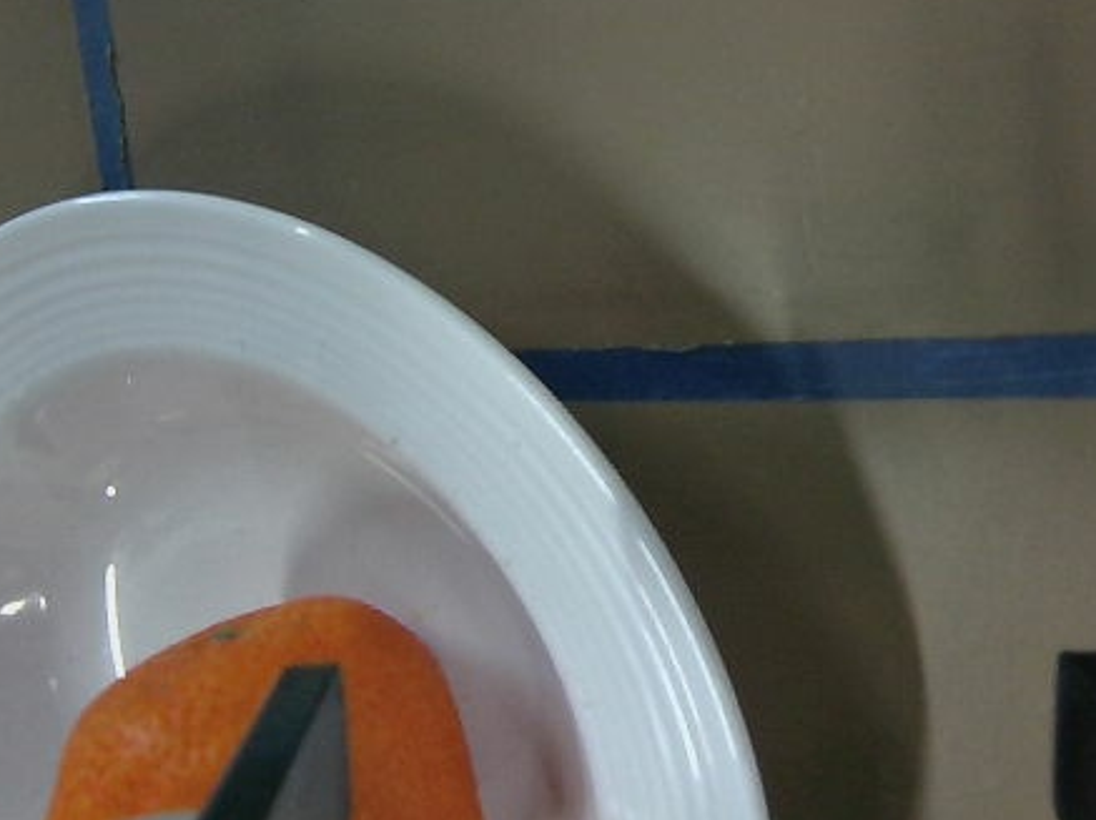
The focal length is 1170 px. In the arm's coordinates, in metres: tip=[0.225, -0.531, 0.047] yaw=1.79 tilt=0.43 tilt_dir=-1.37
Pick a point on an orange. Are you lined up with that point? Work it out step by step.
Orange: at (154, 746)
Going straight down, the gripper lands at: (724, 645)
Error right in the image ≈ -0.083 m
Error up in the image ≈ -0.018 m
Image right, in the arm's axes = (cos(yaw), sin(yaw)) = (cos(1.79), sin(1.79)) = (-0.217, 0.976)
Image up, in the arm's axes = (-sin(yaw), cos(yaw)) = (-0.976, -0.217)
Move = error right · image right + error up · image up = -0.083 · (-0.217, 0.976) + (-0.018) · (-0.976, -0.217) = (0.036, -0.077) m
Target = tip + move = (0.225, -0.531) + (0.036, -0.077) = (0.261, -0.608) m
Distance to move = √(0.036² + (-0.077)²) = 0.085 m
Lined up (within 0.02 m)? 0.085 ≥ 0.02, so no
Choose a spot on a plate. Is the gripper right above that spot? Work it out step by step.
Plate: at (159, 415)
Going straight down, the gripper lands at: (724, 645)
Error right in the image ≈ -0.120 m
Error up in the image ≈ 0.023 m
Image right, in the arm's axes = (cos(yaw), sin(yaw)) = (cos(1.79), sin(1.79)) = (-0.217, 0.976)
Image up, in the arm's axes = (-sin(yaw), cos(yaw)) = (-0.976, -0.217)
Move = error right · image right + error up · image up = -0.120 · (-0.217, 0.976) + 0.023 · (-0.976, -0.217) = (0.004, -0.122) m
Target = tip + move = (0.225, -0.531) + (0.004, -0.122) = (0.229, -0.653) m
Distance to move = √(0.004² + (-0.122)²) = 0.122 m
Lined up (within 0.02 m)? 0.122 ≥ 0.02, so no
